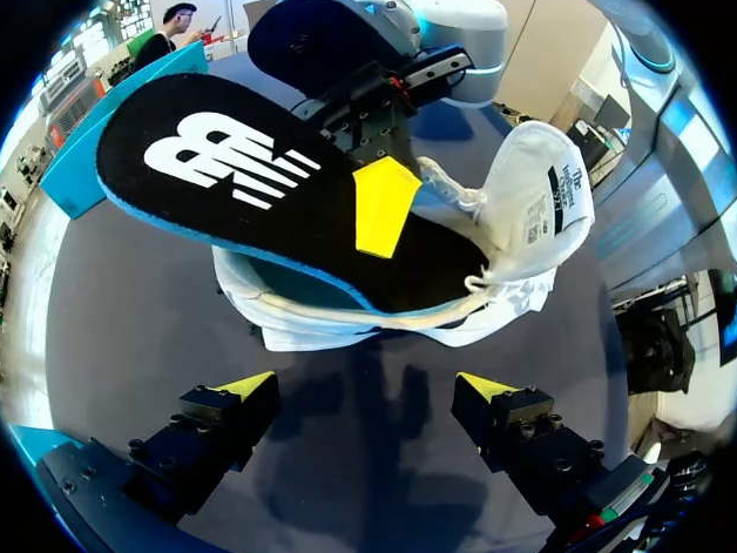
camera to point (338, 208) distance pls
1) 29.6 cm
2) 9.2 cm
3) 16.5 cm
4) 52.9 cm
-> 2
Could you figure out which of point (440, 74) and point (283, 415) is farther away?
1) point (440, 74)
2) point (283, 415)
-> 2
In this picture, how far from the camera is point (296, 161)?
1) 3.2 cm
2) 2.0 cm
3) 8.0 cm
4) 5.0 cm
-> 3
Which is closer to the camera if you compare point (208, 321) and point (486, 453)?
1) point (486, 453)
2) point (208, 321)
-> 1
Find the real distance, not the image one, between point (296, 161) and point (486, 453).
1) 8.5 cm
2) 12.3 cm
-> 2
